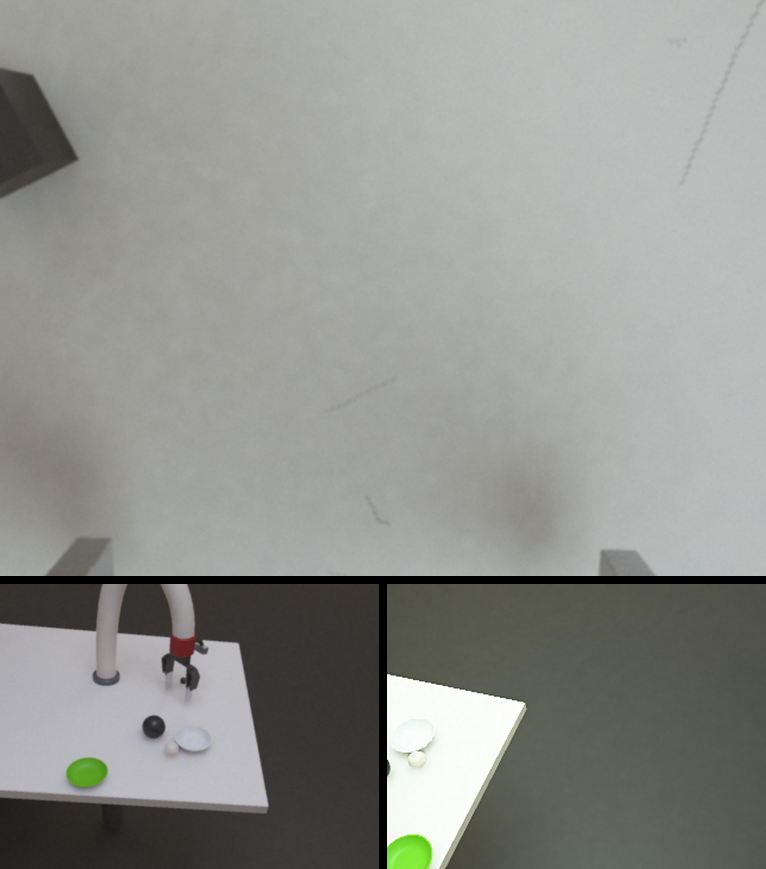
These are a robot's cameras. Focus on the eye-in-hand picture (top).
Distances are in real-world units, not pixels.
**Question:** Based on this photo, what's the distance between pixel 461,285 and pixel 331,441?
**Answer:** 4.1 centimetres

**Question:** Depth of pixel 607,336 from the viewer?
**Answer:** 15.1 centimetres

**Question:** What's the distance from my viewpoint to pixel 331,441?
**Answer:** 15.3 centimetres

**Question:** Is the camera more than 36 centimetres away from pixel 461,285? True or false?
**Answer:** false

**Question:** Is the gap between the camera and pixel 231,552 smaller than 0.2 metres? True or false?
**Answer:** true

